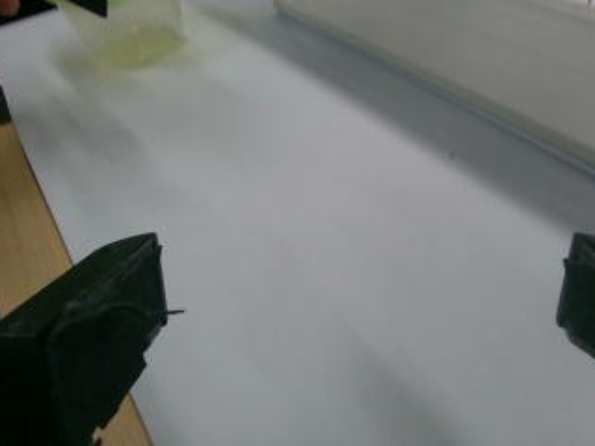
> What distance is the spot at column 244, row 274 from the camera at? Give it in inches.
7.9 in.
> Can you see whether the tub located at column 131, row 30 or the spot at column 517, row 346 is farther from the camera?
The tub located at column 131, row 30.
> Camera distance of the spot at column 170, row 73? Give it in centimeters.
32.9 cm.
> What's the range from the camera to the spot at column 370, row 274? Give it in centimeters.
19.2 cm.
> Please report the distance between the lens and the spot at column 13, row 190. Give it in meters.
0.289 m.
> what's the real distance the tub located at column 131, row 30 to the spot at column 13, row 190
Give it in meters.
0.145 m.
